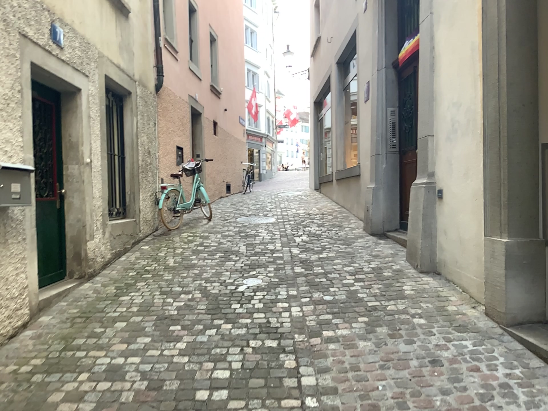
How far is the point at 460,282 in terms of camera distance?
154 inches

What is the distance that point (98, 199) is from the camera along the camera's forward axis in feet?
15.8

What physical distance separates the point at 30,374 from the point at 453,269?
11.0 ft

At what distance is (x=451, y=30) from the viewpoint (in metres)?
4.06

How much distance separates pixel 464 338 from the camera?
295 centimetres

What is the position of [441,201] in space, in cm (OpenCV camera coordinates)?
(163, -4, 433)

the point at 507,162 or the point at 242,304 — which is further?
the point at 242,304

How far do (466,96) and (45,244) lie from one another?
384 cm

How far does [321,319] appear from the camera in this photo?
11.2ft

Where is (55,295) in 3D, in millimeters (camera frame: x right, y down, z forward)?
(-1867, 783, 3979)

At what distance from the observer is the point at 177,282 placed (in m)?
4.42

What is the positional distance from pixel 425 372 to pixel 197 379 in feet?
4.23

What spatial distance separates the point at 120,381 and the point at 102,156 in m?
3.03

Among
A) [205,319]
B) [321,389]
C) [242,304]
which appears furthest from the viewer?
[242,304]

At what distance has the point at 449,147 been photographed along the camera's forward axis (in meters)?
4.09

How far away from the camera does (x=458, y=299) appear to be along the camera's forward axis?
3648mm

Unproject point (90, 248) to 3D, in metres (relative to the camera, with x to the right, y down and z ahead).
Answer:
(-1.82, 0.43, 4.63)

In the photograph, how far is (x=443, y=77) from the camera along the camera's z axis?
4262 millimetres

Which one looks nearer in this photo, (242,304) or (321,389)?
(321,389)

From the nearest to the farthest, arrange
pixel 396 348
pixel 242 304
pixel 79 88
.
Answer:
pixel 396 348
pixel 242 304
pixel 79 88

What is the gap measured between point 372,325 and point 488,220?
111 centimetres

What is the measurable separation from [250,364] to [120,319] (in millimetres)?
1261
